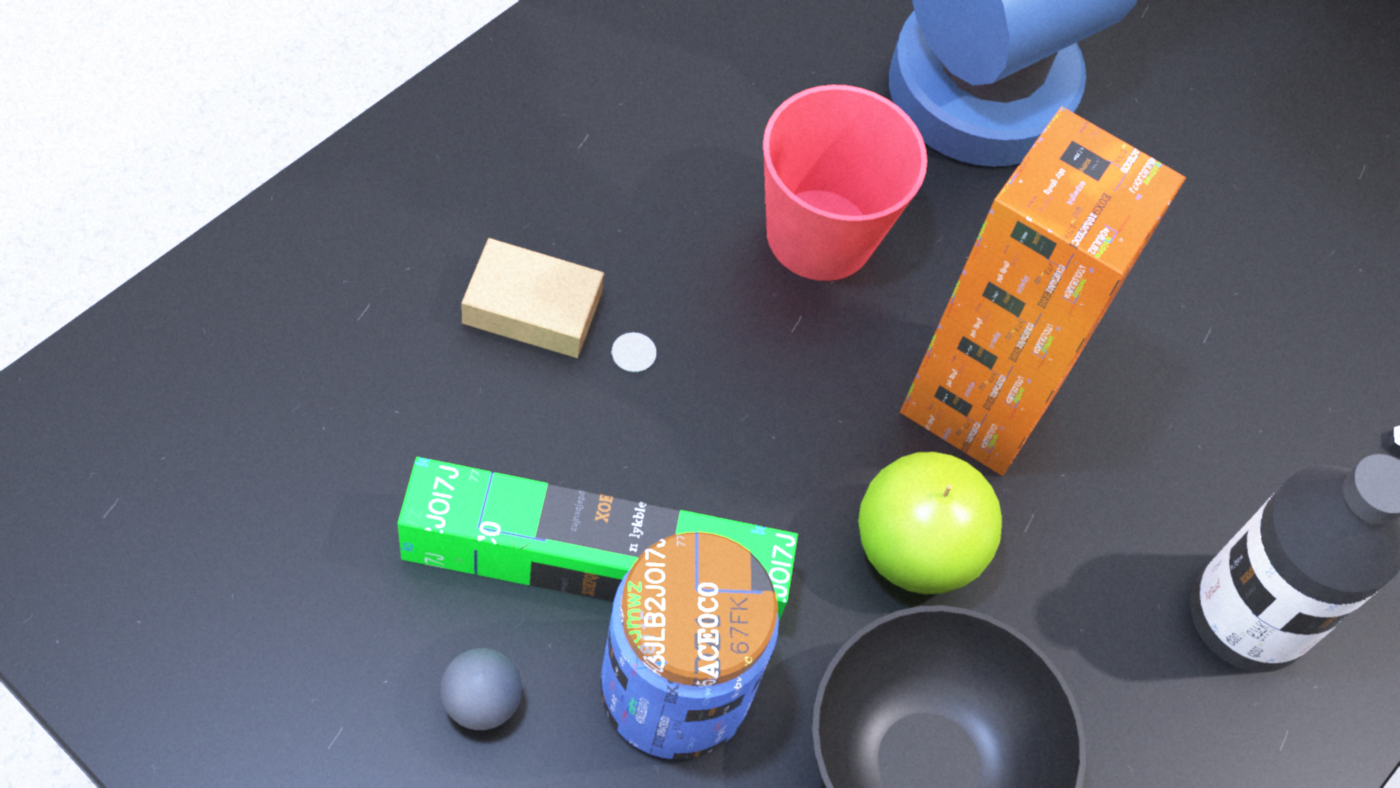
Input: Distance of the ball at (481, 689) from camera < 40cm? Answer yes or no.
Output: no
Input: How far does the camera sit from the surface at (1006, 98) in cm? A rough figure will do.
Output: 106cm
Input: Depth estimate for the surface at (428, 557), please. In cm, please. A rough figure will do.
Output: 92cm
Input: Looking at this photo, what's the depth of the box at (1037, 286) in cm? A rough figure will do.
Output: 84cm
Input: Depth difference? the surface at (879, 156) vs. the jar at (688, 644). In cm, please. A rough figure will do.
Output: 23cm
